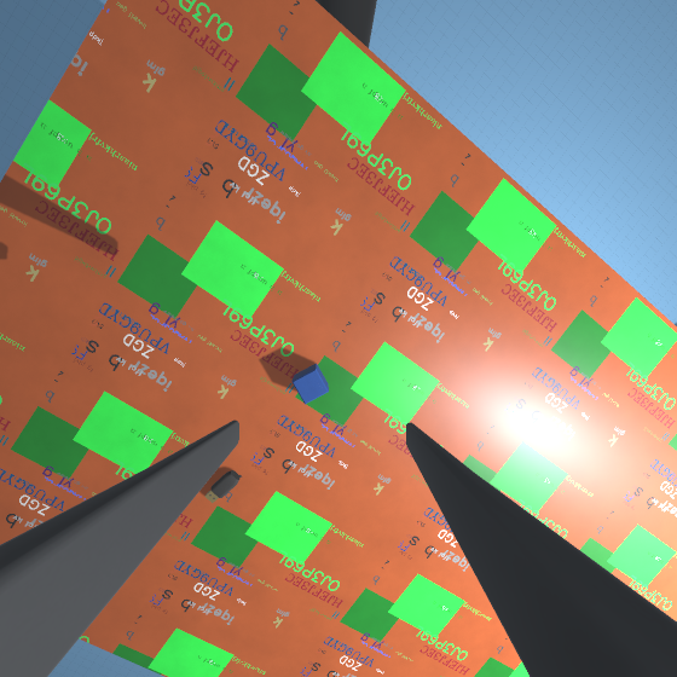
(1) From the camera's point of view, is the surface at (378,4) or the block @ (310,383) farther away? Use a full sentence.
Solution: Between the block @ (310,383) and the surface at (378,4), the more distant from the lens is the surface at (378,4).
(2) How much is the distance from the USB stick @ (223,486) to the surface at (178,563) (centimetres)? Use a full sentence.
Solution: distance from the USB stick @ (223,486) to the surface at (178,563) is roughly 12.0 cm
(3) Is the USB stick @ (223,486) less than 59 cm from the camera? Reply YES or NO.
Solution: YES
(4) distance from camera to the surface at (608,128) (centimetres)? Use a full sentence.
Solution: The surface at (608,128) lies at roughly 87.0 cm from the camera.
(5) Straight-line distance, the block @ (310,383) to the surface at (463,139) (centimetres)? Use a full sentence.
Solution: The actual distance between the block @ (310,383) and the surface at (463,139) is close to 29.6 cm.
